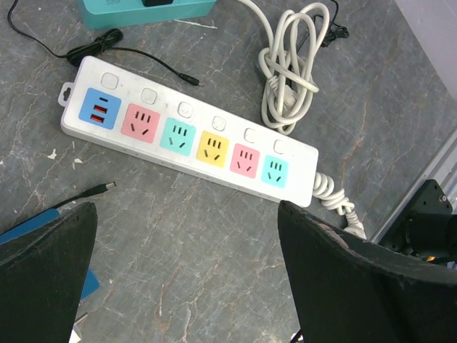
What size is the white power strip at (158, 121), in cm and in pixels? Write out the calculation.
True span ~ 31.0 cm
Edges: (62, 89), (315, 174)
Span in pixels = sqrt((315 - 62)**2 + (174 - 89)**2) = 267 px
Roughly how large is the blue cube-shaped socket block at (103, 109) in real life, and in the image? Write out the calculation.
True span ~ 3.3 cm
Edges: (83, 103), (117, 114)
Span in pixels = sqrt((117 - 83)**2 + (114 - 103)**2) = 36 px
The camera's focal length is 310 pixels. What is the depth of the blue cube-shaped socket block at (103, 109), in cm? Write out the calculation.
Depth = focal length * true span / span in pixels = 310 * 3.3 / 36 = 28.4 cm
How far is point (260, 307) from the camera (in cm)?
37.9
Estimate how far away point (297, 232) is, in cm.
11.9
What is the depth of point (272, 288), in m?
0.388
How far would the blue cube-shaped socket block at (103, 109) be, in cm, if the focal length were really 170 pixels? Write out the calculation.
Depth = focal length * true span / span in pixels = 170 * 3.3 / 36 = 15.6 cm
